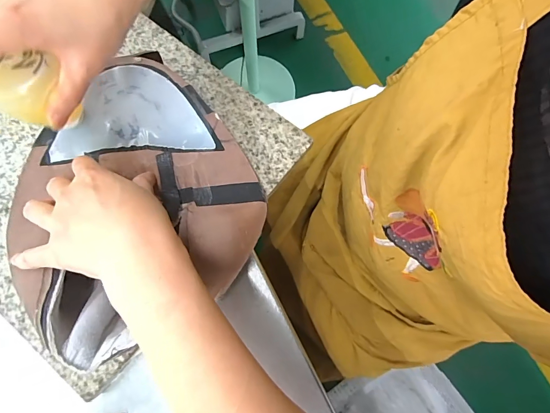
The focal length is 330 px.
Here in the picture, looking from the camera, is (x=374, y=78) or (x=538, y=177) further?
(x=374, y=78)

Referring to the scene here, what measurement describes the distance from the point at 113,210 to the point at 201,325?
0.088m

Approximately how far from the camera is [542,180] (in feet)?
0.534

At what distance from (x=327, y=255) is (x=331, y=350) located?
126mm

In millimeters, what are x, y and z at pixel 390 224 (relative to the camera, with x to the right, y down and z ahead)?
(102, 16, 293)

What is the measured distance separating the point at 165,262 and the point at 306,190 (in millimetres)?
347

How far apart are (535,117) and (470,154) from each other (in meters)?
0.032

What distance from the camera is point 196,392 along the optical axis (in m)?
0.151

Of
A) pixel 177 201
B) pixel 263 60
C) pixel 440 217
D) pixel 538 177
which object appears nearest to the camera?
pixel 538 177

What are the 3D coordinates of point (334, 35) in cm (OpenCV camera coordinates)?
(23.3, -67.7, 130.4)

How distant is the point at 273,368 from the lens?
286 mm

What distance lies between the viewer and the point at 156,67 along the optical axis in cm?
29.6

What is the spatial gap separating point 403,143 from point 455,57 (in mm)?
61

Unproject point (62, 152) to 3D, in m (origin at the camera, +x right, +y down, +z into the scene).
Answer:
(-0.193, -0.049, 0.291)

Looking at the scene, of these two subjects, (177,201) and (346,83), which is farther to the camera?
(346,83)

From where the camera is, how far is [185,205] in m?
0.279

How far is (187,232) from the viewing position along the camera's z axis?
23.8cm

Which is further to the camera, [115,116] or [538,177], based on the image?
[115,116]

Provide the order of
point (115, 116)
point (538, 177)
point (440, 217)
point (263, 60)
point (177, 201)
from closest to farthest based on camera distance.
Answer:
1. point (538, 177)
2. point (440, 217)
3. point (177, 201)
4. point (115, 116)
5. point (263, 60)

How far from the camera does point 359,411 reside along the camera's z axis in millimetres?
830

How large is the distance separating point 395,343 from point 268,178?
0.944 feet

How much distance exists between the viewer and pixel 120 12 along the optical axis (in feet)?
0.688

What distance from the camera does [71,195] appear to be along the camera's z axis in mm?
209
